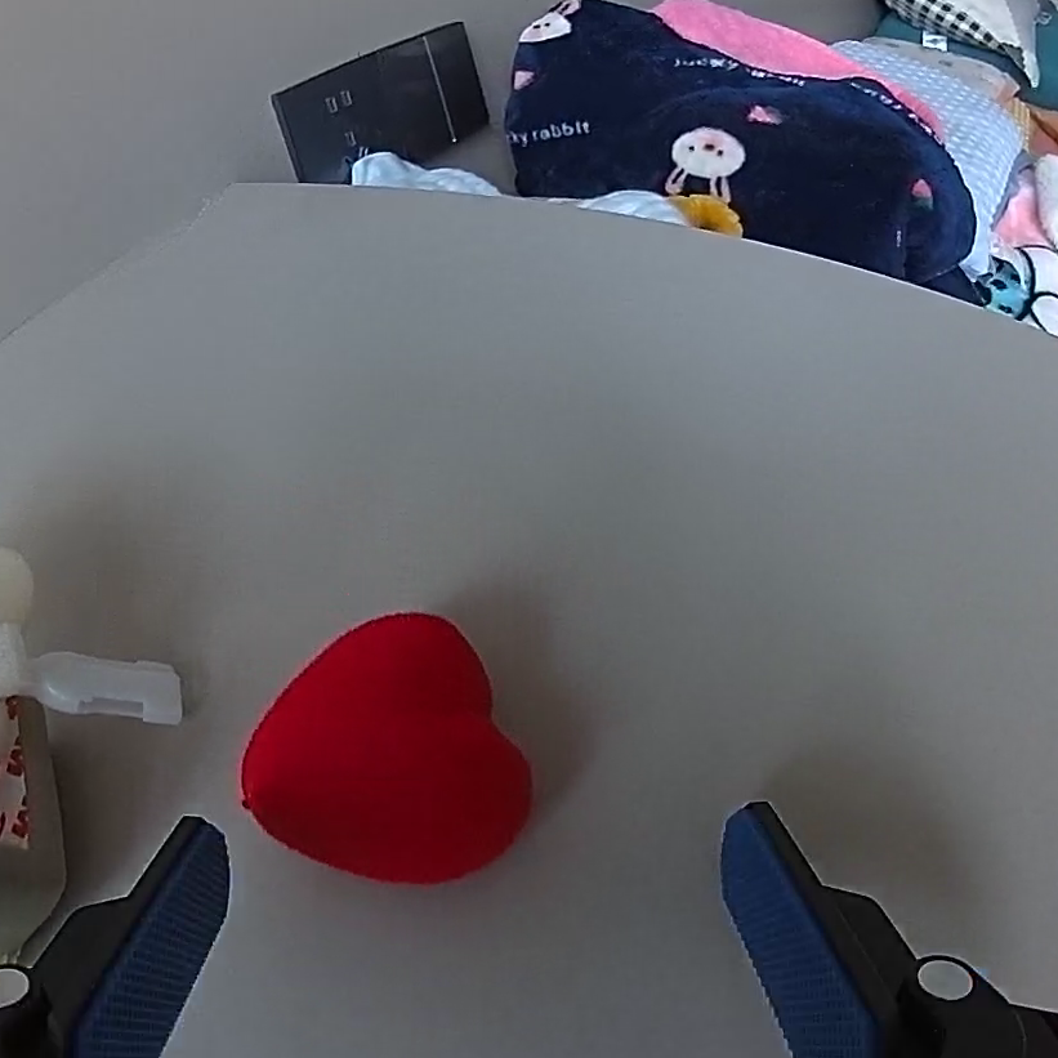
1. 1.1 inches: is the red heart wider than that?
Yes.
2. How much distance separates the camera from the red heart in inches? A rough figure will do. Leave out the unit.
5
